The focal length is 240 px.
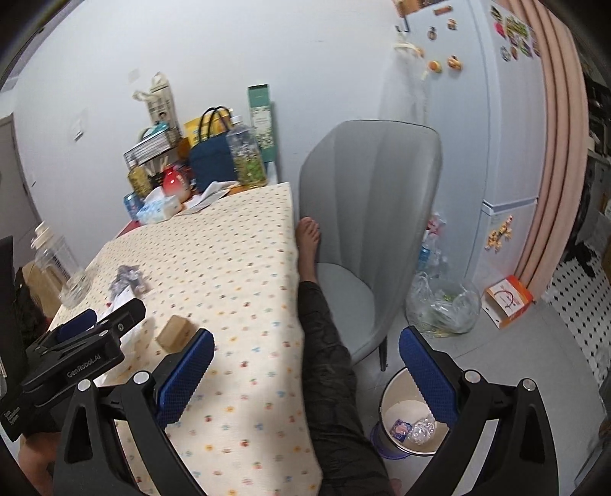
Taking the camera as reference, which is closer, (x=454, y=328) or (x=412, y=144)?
(x=412, y=144)

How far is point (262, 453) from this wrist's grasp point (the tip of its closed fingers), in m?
0.135

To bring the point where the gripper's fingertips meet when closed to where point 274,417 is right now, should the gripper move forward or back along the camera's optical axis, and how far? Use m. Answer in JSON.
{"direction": "forward", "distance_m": 0.049}

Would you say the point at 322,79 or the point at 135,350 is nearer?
the point at 135,350

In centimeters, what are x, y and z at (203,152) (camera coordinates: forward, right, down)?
(66.2, -33.4, -36.2)

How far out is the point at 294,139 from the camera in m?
0.976

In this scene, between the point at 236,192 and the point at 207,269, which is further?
the point at 236,192

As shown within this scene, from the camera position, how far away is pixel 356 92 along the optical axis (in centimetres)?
85.6

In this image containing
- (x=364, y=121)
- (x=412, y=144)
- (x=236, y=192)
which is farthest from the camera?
(x=236, y=192)

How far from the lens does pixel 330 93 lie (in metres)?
0.856

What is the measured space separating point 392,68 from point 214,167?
3.032 ft

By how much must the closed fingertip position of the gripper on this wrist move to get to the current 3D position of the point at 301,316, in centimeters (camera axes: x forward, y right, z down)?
(39.6, -0.8, 8.8)

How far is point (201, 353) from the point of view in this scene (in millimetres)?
92

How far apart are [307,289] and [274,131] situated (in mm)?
761

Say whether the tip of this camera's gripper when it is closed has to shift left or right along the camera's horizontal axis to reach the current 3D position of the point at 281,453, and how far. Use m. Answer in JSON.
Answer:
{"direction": "left", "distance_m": 0.022}

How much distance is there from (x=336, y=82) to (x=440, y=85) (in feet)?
1.521

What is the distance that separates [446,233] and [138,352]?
1227mm

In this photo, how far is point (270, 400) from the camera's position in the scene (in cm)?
19.3

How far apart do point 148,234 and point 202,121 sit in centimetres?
42.4

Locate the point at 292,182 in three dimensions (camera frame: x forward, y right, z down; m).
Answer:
(1.103, -0.061, -0.390)

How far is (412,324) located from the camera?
98.2cm

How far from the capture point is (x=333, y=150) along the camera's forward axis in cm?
64.7

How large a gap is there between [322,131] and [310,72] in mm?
298

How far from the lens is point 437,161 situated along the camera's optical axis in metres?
0.373

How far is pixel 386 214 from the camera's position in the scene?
1.756ft

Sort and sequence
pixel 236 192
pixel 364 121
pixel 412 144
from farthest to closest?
pixel 236 192, pixel 364 121, pixel 412 144

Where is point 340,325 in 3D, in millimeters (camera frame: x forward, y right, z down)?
(595, 92, 166)
